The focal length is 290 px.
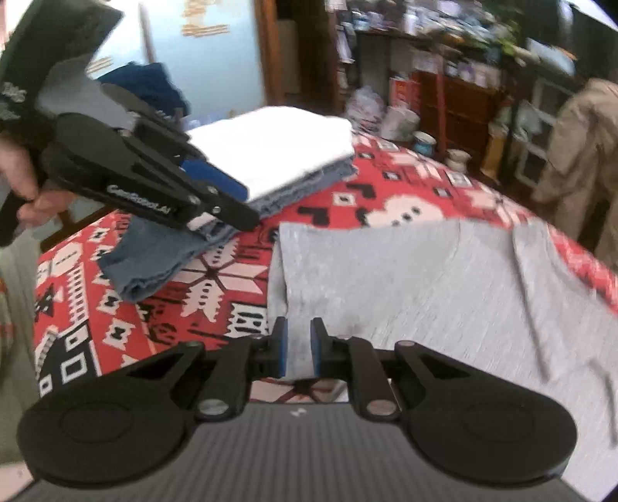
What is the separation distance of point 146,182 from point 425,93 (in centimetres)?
173.6

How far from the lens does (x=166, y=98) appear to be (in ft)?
3.296

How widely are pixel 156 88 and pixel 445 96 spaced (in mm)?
1454

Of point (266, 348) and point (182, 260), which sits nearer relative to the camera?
point (266, 348)

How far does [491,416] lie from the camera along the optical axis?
42mm

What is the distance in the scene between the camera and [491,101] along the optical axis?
1061 mm

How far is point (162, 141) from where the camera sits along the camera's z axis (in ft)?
0.439

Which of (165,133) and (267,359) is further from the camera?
(165,133)

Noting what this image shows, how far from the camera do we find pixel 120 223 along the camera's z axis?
30.2 centimetres

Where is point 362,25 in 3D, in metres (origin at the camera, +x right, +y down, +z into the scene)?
(0.443, -1.564, 1.450)

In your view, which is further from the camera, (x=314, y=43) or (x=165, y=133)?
(x=314, y=43)

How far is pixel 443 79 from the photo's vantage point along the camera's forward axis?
3.911 feet

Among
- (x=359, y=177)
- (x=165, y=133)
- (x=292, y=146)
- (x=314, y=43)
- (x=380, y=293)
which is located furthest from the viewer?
(x=314, y=43)

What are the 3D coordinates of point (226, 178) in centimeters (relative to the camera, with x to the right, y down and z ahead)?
(-4.2, -4.5, 15.9)

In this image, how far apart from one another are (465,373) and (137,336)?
0.214 metres

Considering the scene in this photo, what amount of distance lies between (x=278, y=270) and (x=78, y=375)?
0.624ft

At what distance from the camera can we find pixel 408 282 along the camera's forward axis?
0.693ft

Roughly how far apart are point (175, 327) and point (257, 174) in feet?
0.428

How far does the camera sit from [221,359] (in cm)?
8.0

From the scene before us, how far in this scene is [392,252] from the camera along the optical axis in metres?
0.236

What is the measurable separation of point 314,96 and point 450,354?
233.4 centimetres

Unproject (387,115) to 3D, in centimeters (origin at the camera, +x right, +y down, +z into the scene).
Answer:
(56.5, -88.0, 158.9)

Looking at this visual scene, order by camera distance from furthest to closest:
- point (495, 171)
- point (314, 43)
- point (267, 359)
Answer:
point (314, 43) > point (495, 171) > point (267, 359)
